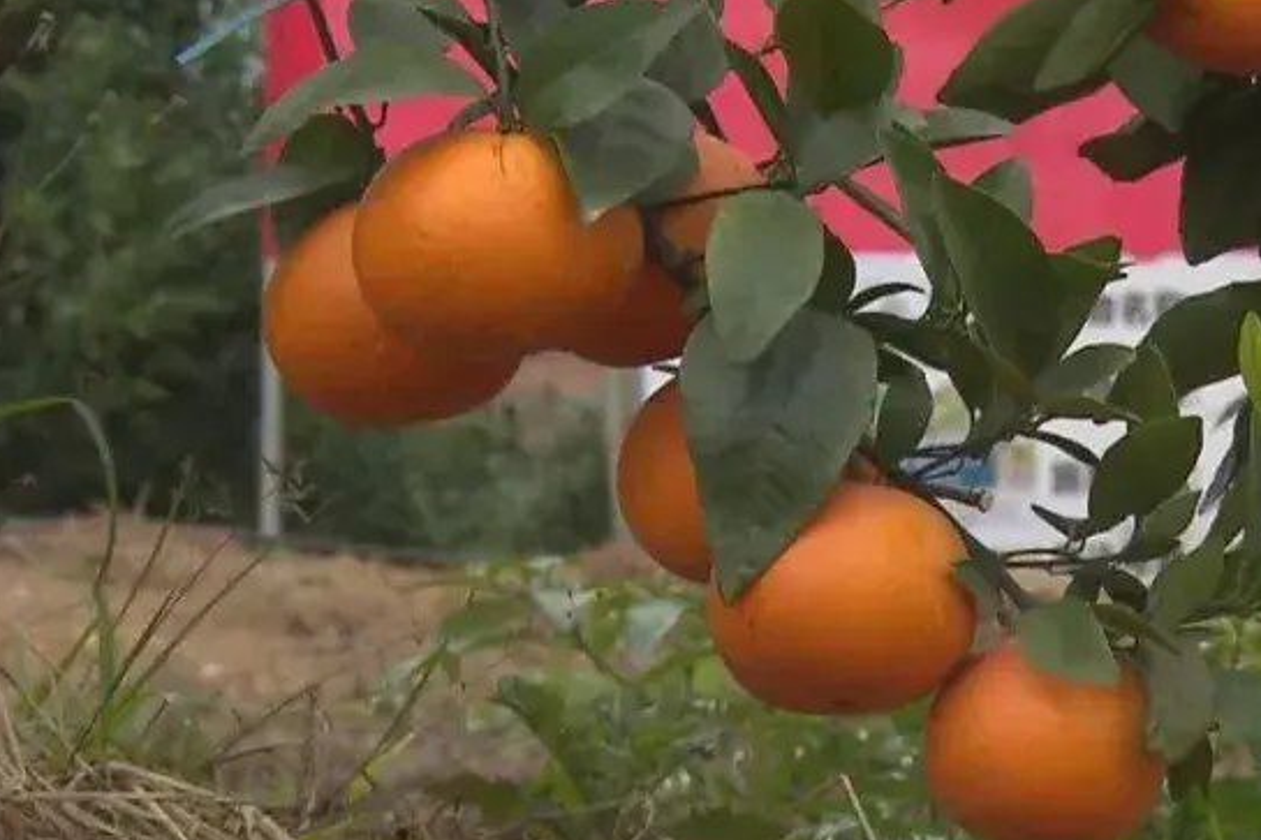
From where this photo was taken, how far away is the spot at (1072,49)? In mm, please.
Depth: 1228 mm.
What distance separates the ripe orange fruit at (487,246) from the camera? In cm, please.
I'd say 102.3 cm.
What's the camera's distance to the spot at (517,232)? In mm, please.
Its depth is about 1025 mm.
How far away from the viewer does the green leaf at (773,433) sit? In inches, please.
Around 40.5 in.
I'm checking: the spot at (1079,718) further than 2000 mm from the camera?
no
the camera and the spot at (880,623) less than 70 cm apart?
no
